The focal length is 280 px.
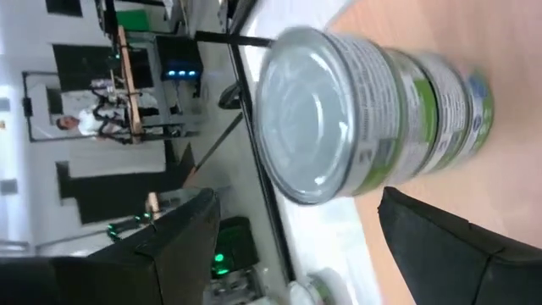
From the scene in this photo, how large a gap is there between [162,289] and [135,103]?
4.001 meters

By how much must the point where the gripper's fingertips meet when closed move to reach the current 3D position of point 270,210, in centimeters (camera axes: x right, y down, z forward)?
(-1.6, 8.5, 41.3)

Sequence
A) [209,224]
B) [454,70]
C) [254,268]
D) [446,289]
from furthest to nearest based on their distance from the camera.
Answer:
[254,268], [454,70], [209,224], [446,289]

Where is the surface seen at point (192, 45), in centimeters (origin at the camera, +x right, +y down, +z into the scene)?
(-110.7, -150.5, 372.7)

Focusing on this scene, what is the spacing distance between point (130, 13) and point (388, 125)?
5.345m

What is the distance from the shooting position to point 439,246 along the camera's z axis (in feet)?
0.234

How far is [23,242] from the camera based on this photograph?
355.3 centimetres

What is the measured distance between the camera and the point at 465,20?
0.171 m

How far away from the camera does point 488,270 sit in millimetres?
57

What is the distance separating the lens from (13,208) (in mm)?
3539

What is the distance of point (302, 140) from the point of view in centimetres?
14.3

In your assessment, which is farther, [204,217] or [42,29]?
[42,29]

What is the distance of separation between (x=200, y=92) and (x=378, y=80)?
13.029 feet

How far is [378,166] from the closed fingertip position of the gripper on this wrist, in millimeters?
43

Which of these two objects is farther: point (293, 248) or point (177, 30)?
point (177, 30)

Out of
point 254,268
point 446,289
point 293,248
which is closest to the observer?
point 446,289

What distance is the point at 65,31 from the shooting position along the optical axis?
3.838 metres

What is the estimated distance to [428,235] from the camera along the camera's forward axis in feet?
0.246

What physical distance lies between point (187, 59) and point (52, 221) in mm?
2901

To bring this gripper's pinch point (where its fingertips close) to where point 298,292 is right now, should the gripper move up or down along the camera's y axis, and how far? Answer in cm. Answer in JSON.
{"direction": "down", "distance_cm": 19.5}

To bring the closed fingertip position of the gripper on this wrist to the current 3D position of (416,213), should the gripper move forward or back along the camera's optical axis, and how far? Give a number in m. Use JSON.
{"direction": "back", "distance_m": 0.028}

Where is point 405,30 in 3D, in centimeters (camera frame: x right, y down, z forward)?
(10.1, -9.7, 21.0)

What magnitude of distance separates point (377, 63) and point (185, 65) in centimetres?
392.5

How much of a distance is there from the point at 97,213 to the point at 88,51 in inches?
92.03

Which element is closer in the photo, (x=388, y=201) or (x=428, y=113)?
(x=388, y=201)

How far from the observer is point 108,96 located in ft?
12.302

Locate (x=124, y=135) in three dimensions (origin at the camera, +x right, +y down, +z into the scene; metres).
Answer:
(-2.108, -0.290, 3.862)
